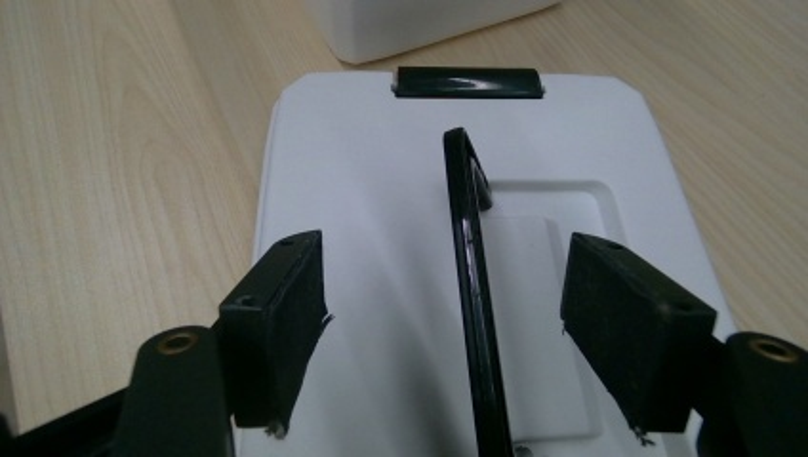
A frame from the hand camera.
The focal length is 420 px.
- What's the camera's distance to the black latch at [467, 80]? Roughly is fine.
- Approximately 19 cm.
